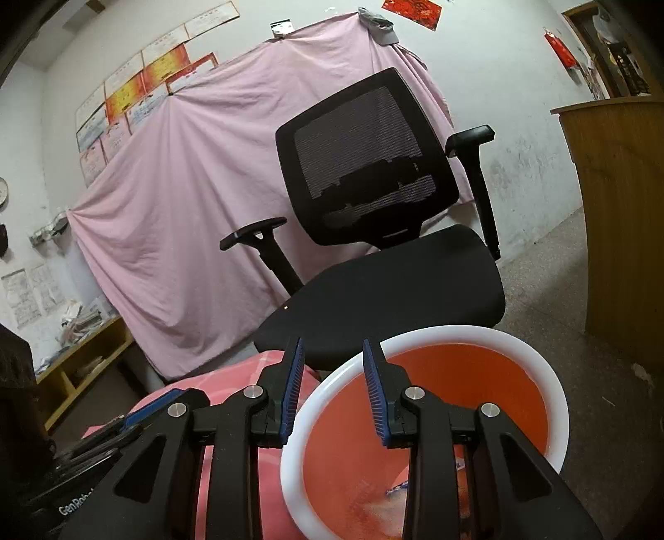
1. Determine the additional camera distance of the spot at pixel (342, 308) over the spot at pixel (446, 391).
The spot at pixel (342, 308) is 7.2 inches farther back.
2. Estimate the camera's range to the spot at pixel (489, 389).
Somewhere near 9.4 inches.
3. I want to know how far the spot at pixel (147, 357) is from the camera.
Roughly 38.8 inches from the viewpoint.
4. Where along the depth axis is the spot at pixel (397, 413), counting from the camera?
The camera is 2.8 inches from the spot at pixel (397, 413).
